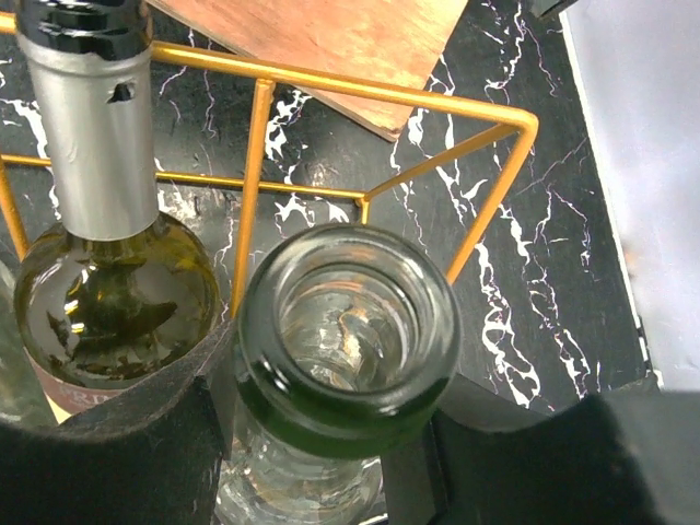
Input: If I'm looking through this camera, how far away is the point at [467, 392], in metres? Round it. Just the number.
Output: 0.09
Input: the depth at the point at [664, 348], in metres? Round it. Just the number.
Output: 0.43
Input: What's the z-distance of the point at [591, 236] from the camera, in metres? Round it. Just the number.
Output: 0.40
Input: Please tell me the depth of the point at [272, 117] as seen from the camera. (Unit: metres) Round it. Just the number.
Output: 0.34
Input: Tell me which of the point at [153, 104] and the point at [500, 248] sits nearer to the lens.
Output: point at [153, 104]
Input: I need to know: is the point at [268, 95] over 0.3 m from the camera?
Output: No
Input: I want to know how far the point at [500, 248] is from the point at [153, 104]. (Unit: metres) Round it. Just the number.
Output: 0.28
